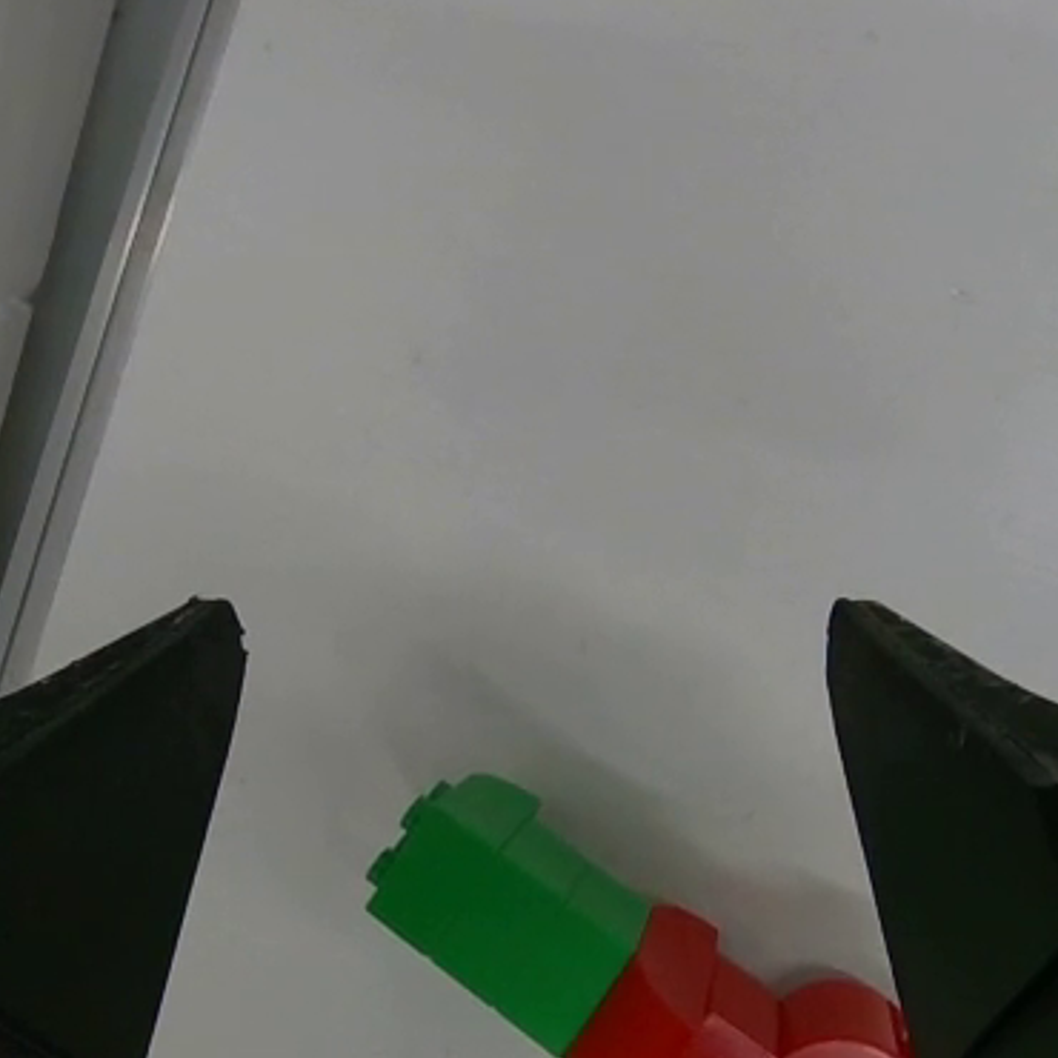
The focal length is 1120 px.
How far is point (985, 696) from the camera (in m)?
0.104
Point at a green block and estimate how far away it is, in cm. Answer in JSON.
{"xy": [481, 885], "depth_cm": 26.3}
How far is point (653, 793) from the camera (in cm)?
30.2
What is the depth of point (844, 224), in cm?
30.1
